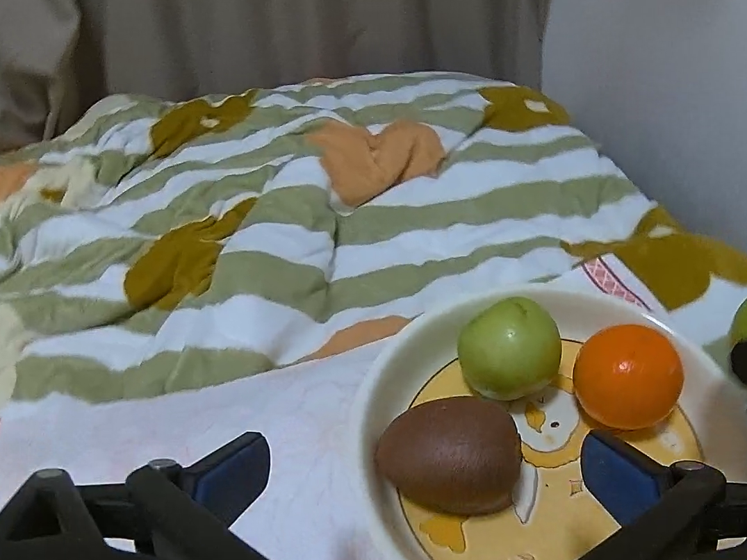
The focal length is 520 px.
Moving the green apple at x=509, y=349 over to the cream plate at x=379, y=383 requires a horizontal shift in the frame to the left.
Toward the brown kiwi-like fruit at x=448, y=456, the green apple at x=509, y=349 must move in the image in this vertical direction: down.
From the cream plate at x=379, y=383, the spot where the brown kiwi-like fruit at x=448, y=456 is lies, in the camera's frame, 0.032 m to the right, 0.026 m down and 0.035 m back.
